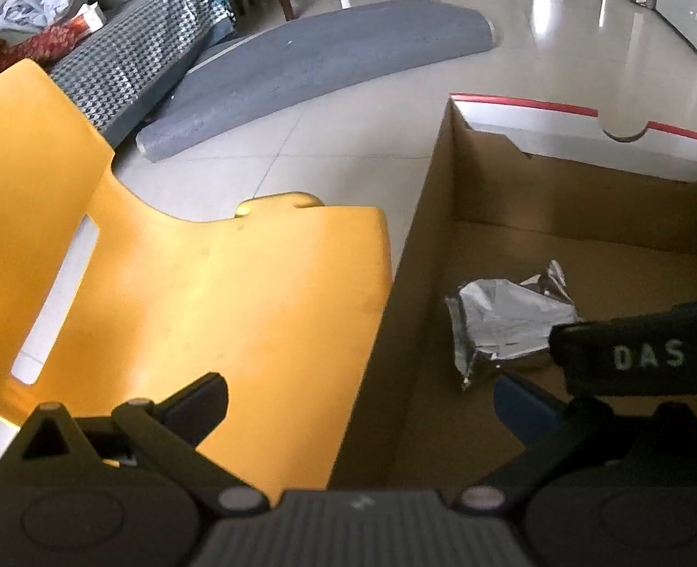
Prompt: Determine whether the yellow plastic chair at (158, 286) is positioned farther from the camera than the packet at (507, 324).
a) No
b) Yes
Response: b) Yes

Prompt: What depth would a depth sensor at the camera report for the spot at (652, 555)?
a) 2.7in
b) 5.2in
c) 1.4in
Response: c) 1.4in

Prompt: Quick check: how far is the spot at (279, 243) from the packet at (507, 324)?
a) 8.0in
b) 5.6in
c) 2.8in
d) 4.0in
Response: a) 8.0in

Prompt: the depth at the spot at (234, 333)?
a) 1.9in
b) 12.5in
c) 6.7in
d) 3.6in
Response: b) 12.5in

